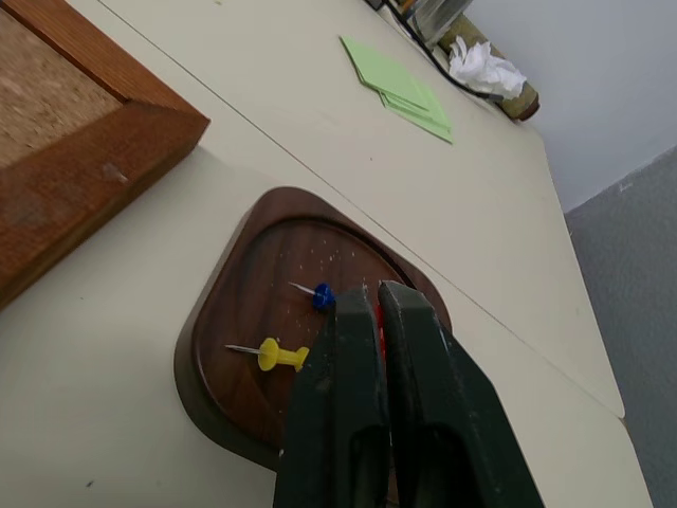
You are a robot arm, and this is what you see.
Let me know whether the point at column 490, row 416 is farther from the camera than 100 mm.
No
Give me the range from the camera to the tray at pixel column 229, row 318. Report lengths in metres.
0.114
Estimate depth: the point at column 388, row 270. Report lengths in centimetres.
18.2
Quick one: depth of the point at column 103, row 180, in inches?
4.2
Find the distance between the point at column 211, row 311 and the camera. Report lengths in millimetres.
111
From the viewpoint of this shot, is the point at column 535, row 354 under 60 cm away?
Yes
